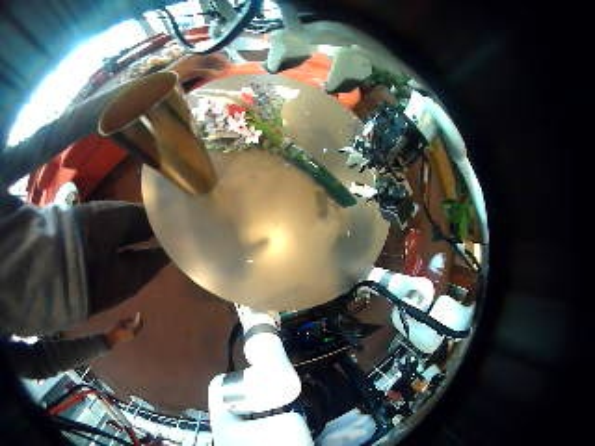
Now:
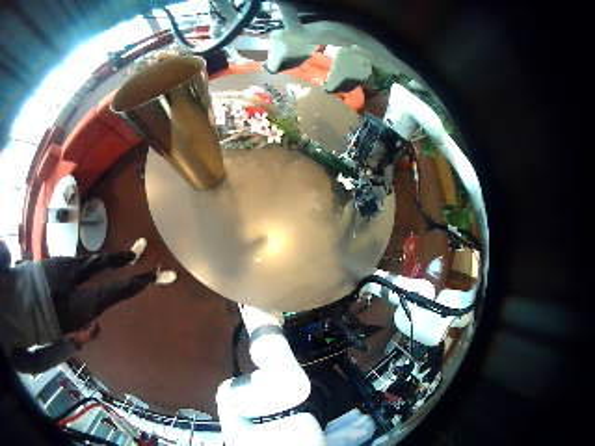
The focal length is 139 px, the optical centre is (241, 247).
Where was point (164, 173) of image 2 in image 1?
[158, 181]
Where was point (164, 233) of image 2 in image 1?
[160, 236]
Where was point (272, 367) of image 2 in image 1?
[264, 364]
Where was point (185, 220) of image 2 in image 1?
[180, 224]
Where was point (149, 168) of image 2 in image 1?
[145, 175]
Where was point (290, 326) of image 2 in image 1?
[287, 325]
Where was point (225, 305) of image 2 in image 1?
[226, 305]
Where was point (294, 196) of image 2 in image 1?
[286, 197]
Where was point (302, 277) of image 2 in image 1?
[295, 278]
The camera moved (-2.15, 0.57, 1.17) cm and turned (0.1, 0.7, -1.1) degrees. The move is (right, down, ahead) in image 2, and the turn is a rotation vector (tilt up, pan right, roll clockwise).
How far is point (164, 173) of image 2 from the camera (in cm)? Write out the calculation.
Match in image 1: (158, 181)
Lens distortion: too large to triangulate
Estimated depth: about 32.1 cm
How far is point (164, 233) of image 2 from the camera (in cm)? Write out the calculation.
Match in image 1: (160, 236)
Lens distortion: too large to triangulate
Estimated depth: about 33.7 cm
